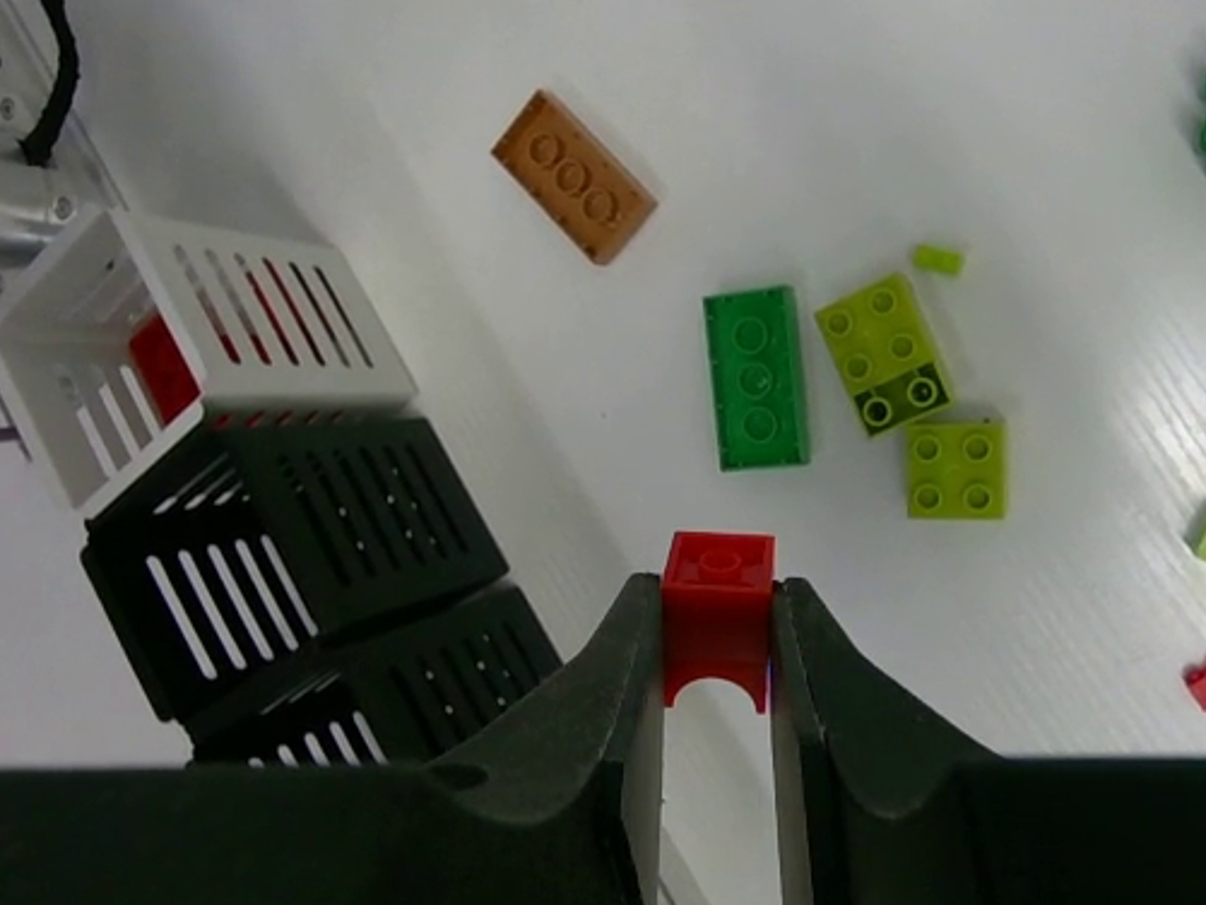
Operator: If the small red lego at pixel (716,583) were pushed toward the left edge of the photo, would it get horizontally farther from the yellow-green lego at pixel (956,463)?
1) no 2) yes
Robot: 2
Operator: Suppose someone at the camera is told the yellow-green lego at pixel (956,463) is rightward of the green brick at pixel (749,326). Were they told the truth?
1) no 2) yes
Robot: 2
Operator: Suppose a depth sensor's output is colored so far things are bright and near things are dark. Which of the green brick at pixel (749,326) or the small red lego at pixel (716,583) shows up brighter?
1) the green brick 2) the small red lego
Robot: 1
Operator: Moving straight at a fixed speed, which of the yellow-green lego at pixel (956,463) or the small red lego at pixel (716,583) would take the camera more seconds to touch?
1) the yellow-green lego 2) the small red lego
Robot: 1
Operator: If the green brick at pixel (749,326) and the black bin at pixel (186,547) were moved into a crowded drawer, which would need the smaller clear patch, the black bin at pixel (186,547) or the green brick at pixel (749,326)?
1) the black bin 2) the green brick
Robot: 2
